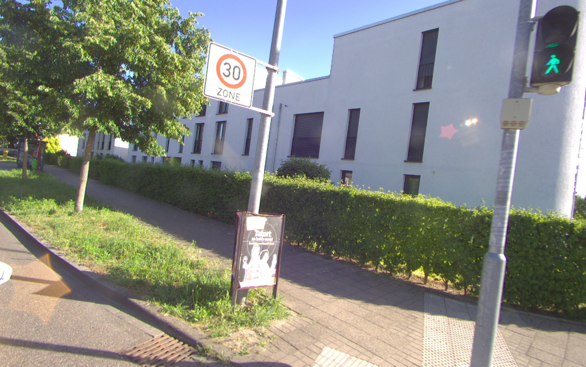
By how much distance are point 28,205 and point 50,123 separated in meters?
8.64

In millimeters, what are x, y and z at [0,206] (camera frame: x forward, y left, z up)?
(8643, 8431, -406)

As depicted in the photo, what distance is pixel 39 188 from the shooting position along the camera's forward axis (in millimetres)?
12260

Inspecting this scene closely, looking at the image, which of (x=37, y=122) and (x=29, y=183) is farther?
(x=37, y=122)

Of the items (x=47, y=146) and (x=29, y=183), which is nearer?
(x=29, y=183)

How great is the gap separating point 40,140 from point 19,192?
15670mm

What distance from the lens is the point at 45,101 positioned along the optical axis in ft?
44.8

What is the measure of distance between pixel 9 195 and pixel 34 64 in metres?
4.65

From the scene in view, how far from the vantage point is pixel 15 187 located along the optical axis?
11685 millimetres

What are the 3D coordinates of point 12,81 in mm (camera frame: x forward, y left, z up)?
(13738, 12857, 4822)

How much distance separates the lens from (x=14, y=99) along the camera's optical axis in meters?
13.9

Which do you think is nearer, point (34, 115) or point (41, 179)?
point (34, 115)

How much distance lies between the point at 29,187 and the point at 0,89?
538 centimetres

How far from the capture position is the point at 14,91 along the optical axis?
13792mm

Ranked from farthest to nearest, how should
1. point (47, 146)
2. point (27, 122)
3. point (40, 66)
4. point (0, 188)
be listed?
1. point (47, 146)
2. point (27, 122)
3. point (0, 188)
4. point (40, 66)

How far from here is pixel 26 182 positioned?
13.7 meters

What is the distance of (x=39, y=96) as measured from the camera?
1366cm

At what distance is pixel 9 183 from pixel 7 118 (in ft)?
9.51

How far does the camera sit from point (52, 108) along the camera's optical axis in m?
14.5

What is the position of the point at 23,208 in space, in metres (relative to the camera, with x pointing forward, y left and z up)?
(6.69, 6.03, -0.35)

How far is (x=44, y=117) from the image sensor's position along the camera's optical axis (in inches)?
560

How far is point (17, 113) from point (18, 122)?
0.97 m

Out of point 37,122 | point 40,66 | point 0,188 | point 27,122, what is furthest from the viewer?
point 37,122
